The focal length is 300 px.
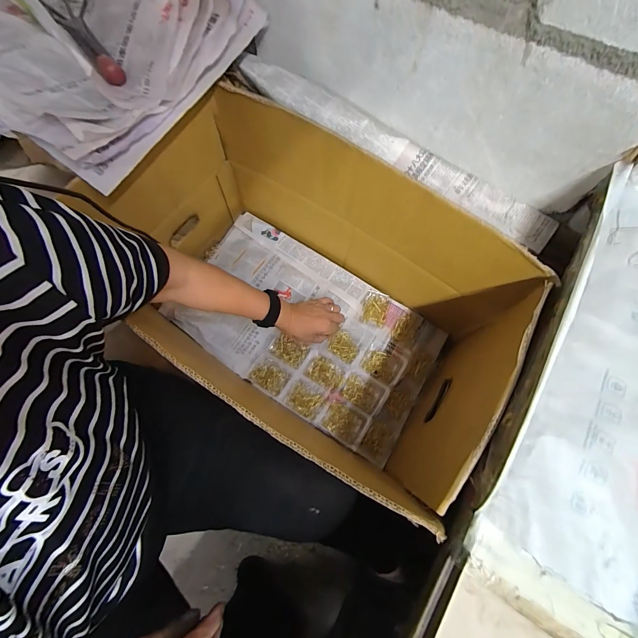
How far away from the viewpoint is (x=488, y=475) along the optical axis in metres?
0.30

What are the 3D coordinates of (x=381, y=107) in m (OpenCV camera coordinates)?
(0.104, -0.353, 0.509)

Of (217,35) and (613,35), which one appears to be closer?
(613,35)

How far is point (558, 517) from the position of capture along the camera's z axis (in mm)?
276

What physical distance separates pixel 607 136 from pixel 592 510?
426mm

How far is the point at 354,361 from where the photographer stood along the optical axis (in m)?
0.63

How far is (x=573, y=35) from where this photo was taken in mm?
325

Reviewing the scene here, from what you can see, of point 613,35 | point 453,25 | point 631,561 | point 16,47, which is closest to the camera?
point 631,561

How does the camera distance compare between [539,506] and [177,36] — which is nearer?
[539,506]

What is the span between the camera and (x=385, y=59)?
1.474 feet

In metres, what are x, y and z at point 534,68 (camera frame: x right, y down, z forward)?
(0.258, -0.298, 0.363)

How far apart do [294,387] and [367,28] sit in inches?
23.18

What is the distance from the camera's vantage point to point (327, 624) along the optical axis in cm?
85.0

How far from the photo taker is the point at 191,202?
609mm

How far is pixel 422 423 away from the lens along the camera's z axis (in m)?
0.56

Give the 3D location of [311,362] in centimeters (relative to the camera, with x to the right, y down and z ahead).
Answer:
(-1.6, 9.0, 62.9)

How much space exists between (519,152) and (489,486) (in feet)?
1.47

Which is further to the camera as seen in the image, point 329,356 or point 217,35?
point 329,356

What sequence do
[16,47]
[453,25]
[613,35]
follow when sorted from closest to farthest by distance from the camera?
[613,35] → [453,25] → [16,47]

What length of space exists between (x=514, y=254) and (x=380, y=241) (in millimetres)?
230

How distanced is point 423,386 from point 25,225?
632mm

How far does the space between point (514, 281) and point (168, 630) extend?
585 mm

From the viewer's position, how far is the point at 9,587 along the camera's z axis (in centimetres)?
20.4
